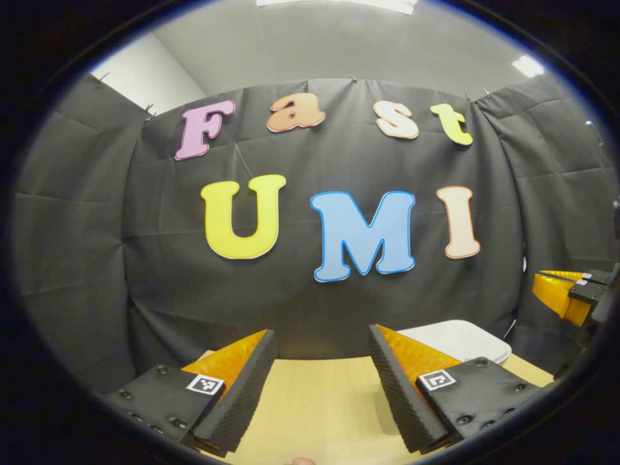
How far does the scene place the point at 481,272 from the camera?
0.730m

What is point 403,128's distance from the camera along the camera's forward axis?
2.746 ft

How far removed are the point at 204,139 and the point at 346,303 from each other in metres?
1.087

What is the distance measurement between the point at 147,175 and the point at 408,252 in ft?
4.503

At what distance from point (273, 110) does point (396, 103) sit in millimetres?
656

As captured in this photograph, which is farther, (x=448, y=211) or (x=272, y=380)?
(x=448, y=211)

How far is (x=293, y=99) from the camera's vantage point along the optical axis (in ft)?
2.791

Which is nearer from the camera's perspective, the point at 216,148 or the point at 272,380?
the point at 272,380

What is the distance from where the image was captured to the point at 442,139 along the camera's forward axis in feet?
2.645

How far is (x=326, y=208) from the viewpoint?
0.766 m

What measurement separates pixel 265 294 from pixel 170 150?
3.229 ft

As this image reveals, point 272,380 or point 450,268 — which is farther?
point 450,268

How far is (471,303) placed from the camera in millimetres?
719

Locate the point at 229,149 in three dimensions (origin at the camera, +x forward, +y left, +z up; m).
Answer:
(0.842, 0.377, 0.440)

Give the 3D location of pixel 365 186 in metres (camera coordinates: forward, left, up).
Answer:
(0.810, -0.229, 0.214)

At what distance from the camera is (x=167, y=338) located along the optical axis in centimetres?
72.3

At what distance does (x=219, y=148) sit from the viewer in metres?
0.844

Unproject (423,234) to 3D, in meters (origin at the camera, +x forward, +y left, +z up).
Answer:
(0.758, -0.465, -0.008)

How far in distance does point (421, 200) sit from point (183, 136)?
1252 mm

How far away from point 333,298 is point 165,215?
87.4 cm

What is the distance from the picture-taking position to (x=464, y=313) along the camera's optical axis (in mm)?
715
